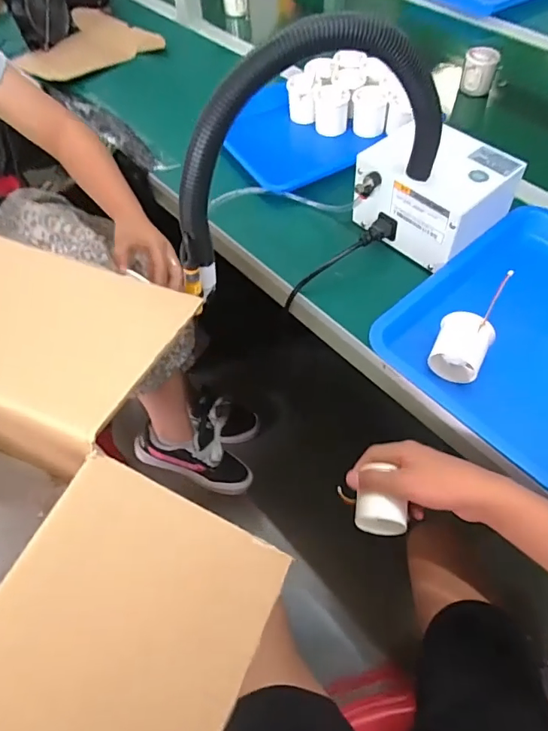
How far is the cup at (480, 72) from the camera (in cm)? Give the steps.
Edge pixels: (485, 46), (472, 97)
True span ≈ 9.5 cm
Apparent span = sqrt((485 - 472)^2 + (97 - 46)^2) = 53 px
Focal length ≈ 480 px
Depth = focal length * true span / apparent span = 480 * 9.5 / 53 = 86.0 cm
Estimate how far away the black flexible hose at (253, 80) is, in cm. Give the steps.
Edge pixels: (178, 196), (438, 95)
True span ≈ 27.2 cm
Apparent span = sqrt((438 - 178)^2 + (196 - 95)^2) = 279 px
Depth = focal length * true span / apparent span = 480 * 27.2 / 279 = 46.8 cm
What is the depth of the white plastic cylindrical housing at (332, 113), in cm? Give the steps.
Edge pixels: (331, 83), (331, 137)
True span ≈ 8.8 cm
Apparent span = 137 - 83 = 54 px
Depth = focal length * true span / apparent span = 480 * 8.8 / 54 = 78.2 cm
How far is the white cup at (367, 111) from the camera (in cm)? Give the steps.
Edge pixels: (370, 85), (370, 138)
True span ≈ 8.6 cm
Apparent span = 138 - 85 = 53 px
Depth = focal length * true span / apparent span = 480 * 8.6 / 53 = 77.9 cm
